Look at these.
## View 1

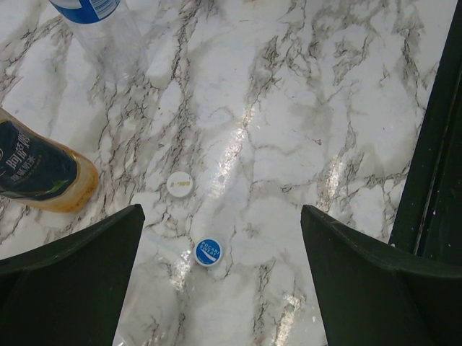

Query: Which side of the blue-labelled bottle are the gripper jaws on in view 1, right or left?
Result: right
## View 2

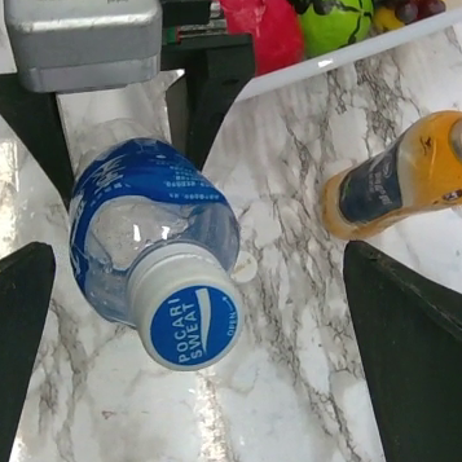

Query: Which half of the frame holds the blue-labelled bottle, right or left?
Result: left
